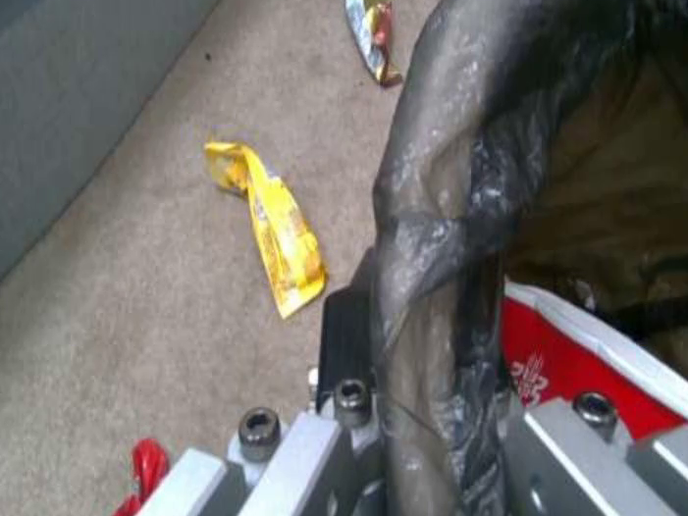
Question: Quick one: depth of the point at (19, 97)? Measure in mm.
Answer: 461 mm.

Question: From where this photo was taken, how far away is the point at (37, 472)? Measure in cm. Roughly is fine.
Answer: 42 cm.

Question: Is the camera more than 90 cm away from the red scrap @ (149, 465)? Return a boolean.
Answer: False

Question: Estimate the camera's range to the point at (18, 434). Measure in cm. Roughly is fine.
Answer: 43 cm.

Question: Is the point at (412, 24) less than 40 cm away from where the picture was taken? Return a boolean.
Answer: False

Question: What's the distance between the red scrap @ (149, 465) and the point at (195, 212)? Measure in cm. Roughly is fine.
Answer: 23 cm.

